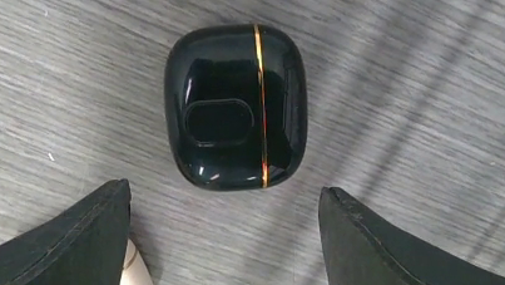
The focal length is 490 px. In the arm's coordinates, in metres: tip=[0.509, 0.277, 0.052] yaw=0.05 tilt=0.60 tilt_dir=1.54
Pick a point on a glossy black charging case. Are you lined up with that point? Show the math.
Glossy black charging case: at (236, 107)
Where the gripper would land, going straight down: (221, 186)
Error right in the image ~ 0.004 m
Error up in the image ~ 0.026 m
Image right, in the arm's axes = (cos(yaw), sin(yaw)) = (cos(0.05), sin(0.05)) = (0.999, 0.050)
Image up, in the arm's axes = (-sin(yaw), cos(yaw)) = (-0.050, 0.999)
Move = error right * image right + error up * image up = 0.004 * (0.999, 0.050) + 0.026 * (-0.050, 0.999) = (0.003, 0.026) m
Target = tip + move = (0.509, 0.277) + (0.003, 0.026) = (0.512, 0.303) m
Distance to move = sqrt(0.003**2 + 0.026**2) = 0.026 m
Lined up (within 0.02 m)? 0.026 >= 0.02, so no
